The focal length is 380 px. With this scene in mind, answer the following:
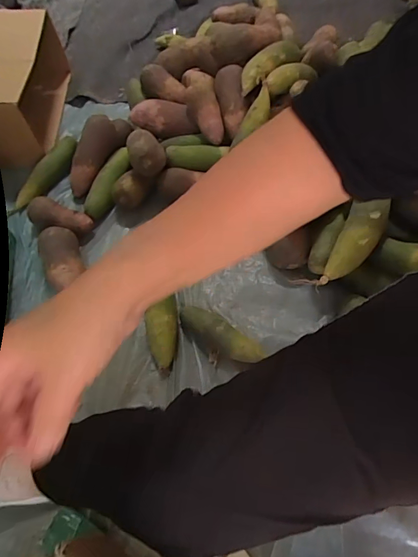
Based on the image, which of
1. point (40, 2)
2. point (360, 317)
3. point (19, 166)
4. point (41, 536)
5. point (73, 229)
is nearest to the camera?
point (360, 317)

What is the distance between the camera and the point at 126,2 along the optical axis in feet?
4.28

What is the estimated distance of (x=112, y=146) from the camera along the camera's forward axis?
0.86 meters

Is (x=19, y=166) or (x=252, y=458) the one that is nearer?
(x=252, y=458)

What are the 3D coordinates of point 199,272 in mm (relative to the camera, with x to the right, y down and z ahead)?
(-7, -4, 266)

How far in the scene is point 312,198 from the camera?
268 mm

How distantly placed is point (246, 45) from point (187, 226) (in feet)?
2.53

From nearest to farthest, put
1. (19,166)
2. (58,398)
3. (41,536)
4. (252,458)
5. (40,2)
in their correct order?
1. (58,398)
2. (252,458)
3. (41,536)
4. (19,166)
5. (40,2)

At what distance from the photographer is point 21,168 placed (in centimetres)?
87.0

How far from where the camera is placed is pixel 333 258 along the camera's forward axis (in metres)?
0.63

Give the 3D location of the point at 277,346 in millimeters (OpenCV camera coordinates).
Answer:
(120, 120, 666)

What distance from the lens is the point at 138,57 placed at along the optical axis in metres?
1.09

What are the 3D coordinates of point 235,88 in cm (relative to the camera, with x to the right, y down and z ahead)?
(5.6, -40.3, 80.8)

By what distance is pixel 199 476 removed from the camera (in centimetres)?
24.9

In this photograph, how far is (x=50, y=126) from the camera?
1.10 meters

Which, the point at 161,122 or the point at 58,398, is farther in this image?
the point at 161,122

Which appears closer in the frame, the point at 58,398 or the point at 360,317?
the point at 58,398

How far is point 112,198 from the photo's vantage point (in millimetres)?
821

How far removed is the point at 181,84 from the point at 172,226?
790 millimetres

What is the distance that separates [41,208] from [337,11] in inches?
42.42

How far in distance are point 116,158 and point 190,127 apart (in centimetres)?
18.2

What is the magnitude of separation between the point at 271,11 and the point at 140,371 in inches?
41.00
